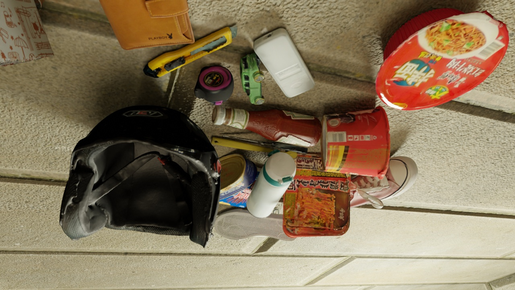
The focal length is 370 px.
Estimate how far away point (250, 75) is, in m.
0.571
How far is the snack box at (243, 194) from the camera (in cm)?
90.1
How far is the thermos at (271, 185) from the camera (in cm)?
78.2
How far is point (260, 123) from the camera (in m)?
0.643
